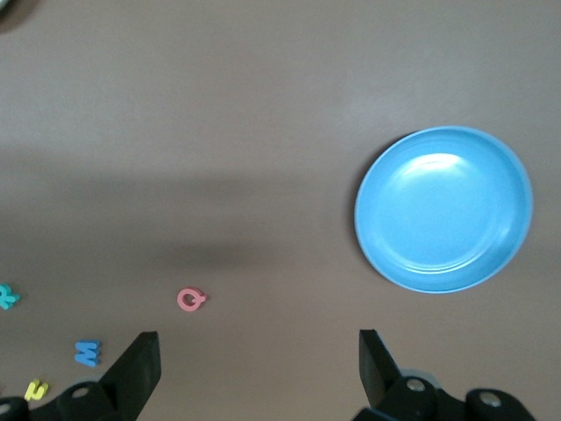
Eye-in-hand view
[request] Gripper frame: the blue plate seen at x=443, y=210's up/down offset from the tool axis? Roughly is fine.
[reply] 3 cm up
[request] Where is the blue plate left-right relative to the gripper fingers, and how far? Roughly is fine.
[reply] 21 cm to the right
[request] how far forward must the claw go to be level with the blue plate
Roughly is fine.
[reply] 25 cm
